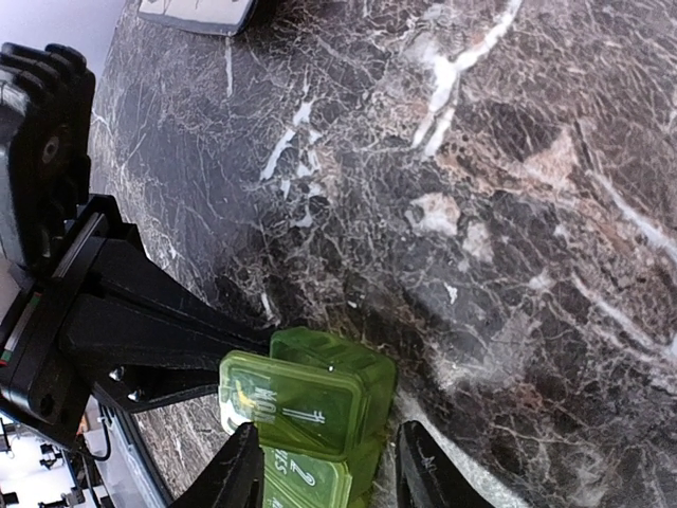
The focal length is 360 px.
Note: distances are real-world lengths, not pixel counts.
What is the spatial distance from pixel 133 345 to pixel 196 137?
0.13 m

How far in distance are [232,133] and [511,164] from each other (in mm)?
128

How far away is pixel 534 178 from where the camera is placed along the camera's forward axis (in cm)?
7.9

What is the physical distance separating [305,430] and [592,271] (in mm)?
86

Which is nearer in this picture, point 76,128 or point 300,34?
point 76,128

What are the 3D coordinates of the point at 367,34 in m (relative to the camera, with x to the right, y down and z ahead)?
(0.014, -0.076, 0.109)

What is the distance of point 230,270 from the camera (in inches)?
6.58

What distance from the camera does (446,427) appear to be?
9.7cm

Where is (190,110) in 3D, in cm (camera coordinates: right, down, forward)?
(-8.2, -8.5, 19.3)

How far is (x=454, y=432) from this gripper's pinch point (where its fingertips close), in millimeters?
37

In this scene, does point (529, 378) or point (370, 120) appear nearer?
point (529, 378)

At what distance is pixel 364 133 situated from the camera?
0.371ft

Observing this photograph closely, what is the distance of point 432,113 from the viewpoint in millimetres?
97

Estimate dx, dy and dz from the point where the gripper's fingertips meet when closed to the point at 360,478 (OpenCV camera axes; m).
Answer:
(0.010, 0.019, 0.006)

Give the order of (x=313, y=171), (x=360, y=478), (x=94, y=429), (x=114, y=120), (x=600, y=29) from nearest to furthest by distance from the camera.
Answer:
(x=600, y=29) → (x=360, y=478) → (x=313, y=171) → (x=114, y=120) → (x=94, y=429)

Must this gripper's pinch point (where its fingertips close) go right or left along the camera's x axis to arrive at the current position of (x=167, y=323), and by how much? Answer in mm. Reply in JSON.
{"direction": "left", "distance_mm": 54}

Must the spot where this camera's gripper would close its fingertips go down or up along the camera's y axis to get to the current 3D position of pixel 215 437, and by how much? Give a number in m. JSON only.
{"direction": "down", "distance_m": 0.057}

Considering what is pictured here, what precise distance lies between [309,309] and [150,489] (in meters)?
0.34

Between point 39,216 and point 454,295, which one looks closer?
point 39,216

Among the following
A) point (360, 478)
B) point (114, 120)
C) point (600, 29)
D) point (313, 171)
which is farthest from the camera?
point (114, 120)

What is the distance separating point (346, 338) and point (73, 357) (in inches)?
3.68

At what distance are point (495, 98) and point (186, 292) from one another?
0.380ft

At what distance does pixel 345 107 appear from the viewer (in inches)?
4.64

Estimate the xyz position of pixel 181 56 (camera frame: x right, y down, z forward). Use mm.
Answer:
(-99, -134, 206)

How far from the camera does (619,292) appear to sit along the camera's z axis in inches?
2.59

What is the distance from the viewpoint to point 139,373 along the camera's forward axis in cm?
12.6

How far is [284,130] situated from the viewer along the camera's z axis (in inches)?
5.47
